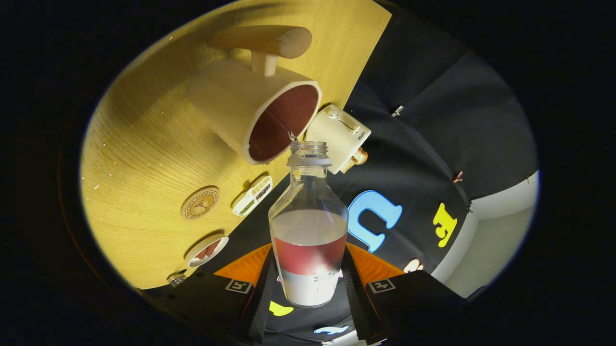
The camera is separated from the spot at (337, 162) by 48.3 cm.
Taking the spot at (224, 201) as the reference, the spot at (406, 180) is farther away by 49.4 cm.
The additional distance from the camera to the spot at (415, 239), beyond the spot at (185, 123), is 59.4 cm.
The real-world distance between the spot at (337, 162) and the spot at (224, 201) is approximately 34.5 cm.
